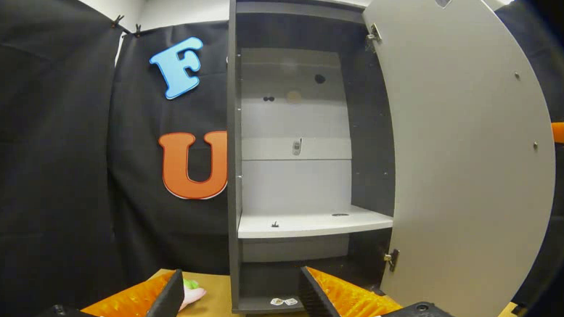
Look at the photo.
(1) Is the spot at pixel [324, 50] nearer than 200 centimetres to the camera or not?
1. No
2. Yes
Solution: 2
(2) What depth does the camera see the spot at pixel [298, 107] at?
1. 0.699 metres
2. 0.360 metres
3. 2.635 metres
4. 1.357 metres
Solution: 1
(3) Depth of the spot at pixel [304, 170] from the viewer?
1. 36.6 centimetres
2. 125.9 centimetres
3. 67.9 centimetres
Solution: 3
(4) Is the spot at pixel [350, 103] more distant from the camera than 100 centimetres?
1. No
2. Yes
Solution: 1
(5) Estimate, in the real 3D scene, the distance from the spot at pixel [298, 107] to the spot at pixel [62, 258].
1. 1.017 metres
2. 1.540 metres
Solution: 1
